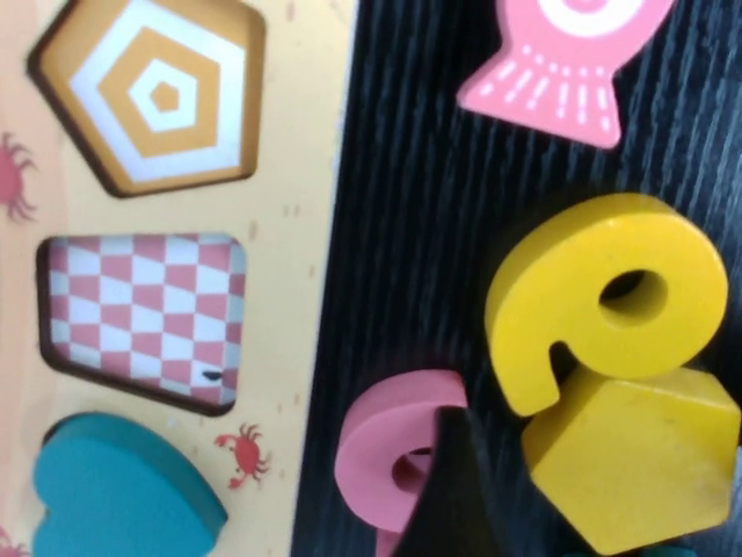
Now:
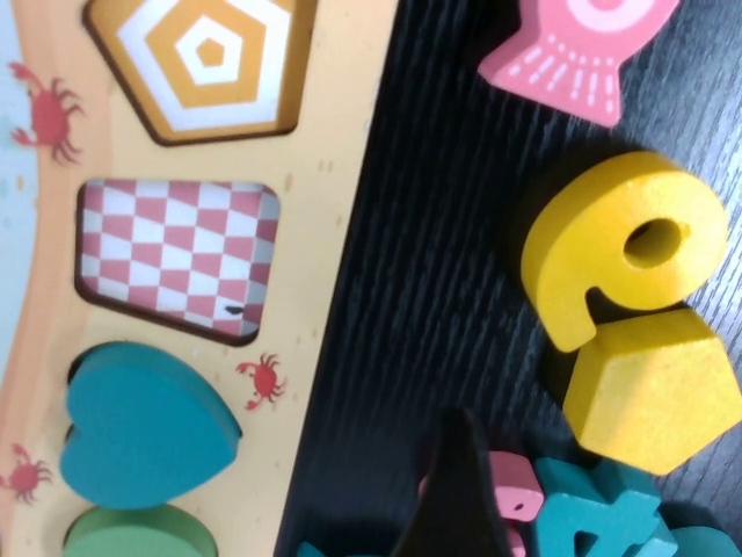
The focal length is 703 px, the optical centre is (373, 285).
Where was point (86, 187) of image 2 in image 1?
[49, 247]
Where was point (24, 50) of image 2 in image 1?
out of view
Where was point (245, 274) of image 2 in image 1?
[220, 335]
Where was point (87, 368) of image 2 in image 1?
[56, 443]
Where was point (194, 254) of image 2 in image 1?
[165, 315]
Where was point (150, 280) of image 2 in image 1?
[121, 344]
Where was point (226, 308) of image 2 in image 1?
[204, 373]
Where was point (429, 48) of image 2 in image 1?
[400, 76]
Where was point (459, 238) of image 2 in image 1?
[457, 288]
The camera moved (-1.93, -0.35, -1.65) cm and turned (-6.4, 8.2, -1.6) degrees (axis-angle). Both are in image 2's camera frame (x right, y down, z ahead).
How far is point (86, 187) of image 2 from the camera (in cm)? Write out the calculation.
In image 1: (49, 247)
Lens distortion: small
Corrected for the turn = (49, 247) rotated by (6.4, -8.2, 1.6) degrees = (-86, 149)
Shift in x = -86 - 86 = -172 px
Pixels from centre = -86 - 373 = -459 px
Depth = (focal length * move right - pixels from centre * move ahead) / shift = (703 * (-1.93) - (-459) * (-1.65)) / (-172) = (-1356.79 - 757.35) / (-172) = -2114.14 / (-172) = 12.3 cm
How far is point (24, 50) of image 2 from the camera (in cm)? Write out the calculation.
In image 1: out of view, so can't triangulate
Estimated depth ~ 11.0 cm
